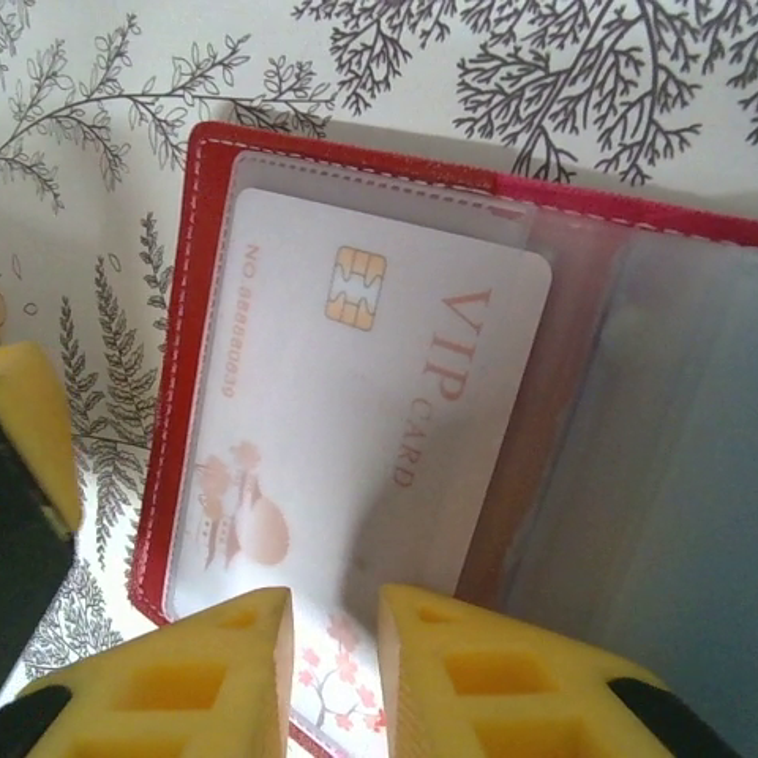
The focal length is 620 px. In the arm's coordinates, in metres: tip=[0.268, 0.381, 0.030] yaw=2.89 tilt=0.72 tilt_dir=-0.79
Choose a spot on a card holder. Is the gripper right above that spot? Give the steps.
Card holder: at (532, 474)
Where the gripper would land: (380, 584)
Error right in the image ≈ 0.025 m
Error up in the image ≈ 0.022 m
Image right, in the arm's axes = (cos(yaw), sin(yaw)) = (cos(2.89), sin(2.89)) = (-0.969, 0.249)
Image up, in the arm's axes = (-sin(yaw), cos(yaw)) = (-0.249, -0.969)
Move = error right × image right + error up × image up = 0.025 × (-0.969, 0.249) + 0.022 × (-0.249, -0.969) = (-0.030, -0.015) m
Goal = tip + move = (0.268, 0.381) + (-0.030, -0.015) = (0.238, 0.366) m
Distance to move = √((-0.030)² + (-0.015)²) = 0.034 m
Lined up (within 0.02 m)? 0.034 ≥ 0.02, so no
